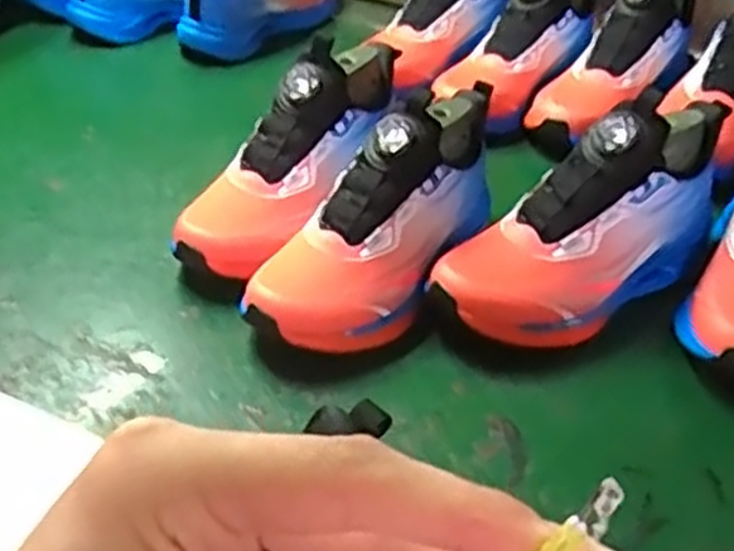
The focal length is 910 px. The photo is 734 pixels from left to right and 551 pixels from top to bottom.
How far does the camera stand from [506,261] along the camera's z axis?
655mm

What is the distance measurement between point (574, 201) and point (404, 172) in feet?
0.399

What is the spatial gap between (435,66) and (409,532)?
85.1 cm

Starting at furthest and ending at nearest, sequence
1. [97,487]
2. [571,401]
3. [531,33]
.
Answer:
[531,33], [571,401], [97,487]

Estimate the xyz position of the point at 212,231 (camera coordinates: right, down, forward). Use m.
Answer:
(-0.115, -0.033, 0.675)

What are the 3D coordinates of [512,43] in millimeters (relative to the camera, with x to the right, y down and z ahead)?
(144, -230, 929)

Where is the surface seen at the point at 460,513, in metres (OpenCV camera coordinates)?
(0.016, 0.040, 0.151)

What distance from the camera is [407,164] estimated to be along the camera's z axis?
0.648 meters

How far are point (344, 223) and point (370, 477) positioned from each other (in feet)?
1.616

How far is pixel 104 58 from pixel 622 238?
0.627 m

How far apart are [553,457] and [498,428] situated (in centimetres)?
3.8

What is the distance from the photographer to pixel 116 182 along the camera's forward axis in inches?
31.26

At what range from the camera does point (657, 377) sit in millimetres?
646

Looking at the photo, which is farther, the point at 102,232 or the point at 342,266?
the point at 102,232

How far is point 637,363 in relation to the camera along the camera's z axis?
2.145ft

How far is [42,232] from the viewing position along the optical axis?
0.734 m

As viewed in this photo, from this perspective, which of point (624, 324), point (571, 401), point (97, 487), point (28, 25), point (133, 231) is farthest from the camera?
point (28, 25)

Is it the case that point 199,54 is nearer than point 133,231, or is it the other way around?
point 133,231

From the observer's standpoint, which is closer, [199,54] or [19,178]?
[19,178]

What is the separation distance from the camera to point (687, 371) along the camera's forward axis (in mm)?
651

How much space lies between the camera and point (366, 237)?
640 millimetres

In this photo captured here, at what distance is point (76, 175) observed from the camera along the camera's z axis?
0.792 m

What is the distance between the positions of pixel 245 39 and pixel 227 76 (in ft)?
0.193
